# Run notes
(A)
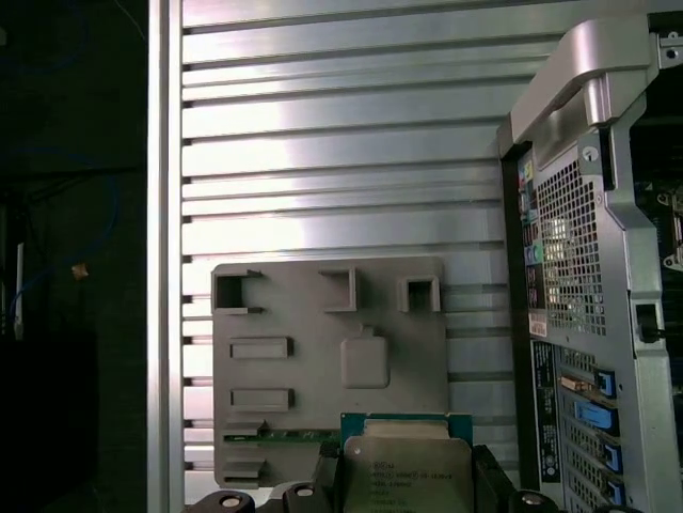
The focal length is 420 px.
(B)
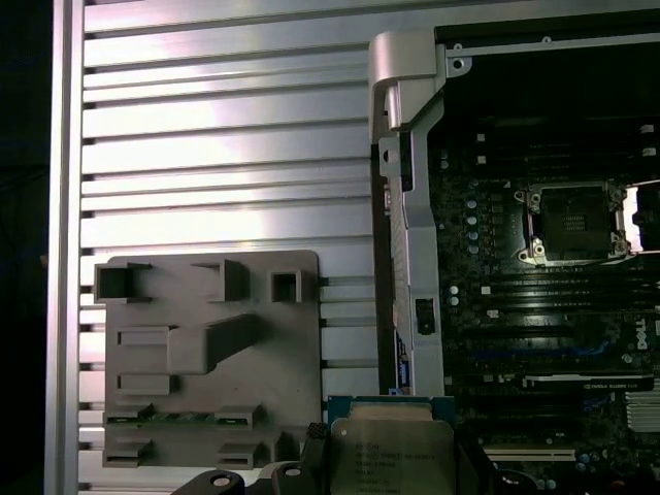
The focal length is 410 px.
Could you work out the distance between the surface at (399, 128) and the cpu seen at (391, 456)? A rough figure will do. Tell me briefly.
Somewhere around 18cm.
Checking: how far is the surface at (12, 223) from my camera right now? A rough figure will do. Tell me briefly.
About 134cm from the camera.
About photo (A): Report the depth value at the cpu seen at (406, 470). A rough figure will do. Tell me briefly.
Approximately 13cm.
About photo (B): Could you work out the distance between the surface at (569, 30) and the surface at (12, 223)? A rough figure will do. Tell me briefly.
About 163cm, straight-line.
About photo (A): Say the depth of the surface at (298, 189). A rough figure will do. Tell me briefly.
41cm from the camera.
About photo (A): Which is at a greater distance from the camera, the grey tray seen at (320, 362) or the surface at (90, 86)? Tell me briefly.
The surface at (90, 86), by depth.
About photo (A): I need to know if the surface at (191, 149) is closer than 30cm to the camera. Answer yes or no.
No
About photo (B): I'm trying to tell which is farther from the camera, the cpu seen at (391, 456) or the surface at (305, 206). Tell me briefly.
That's the surface at (305, 206).
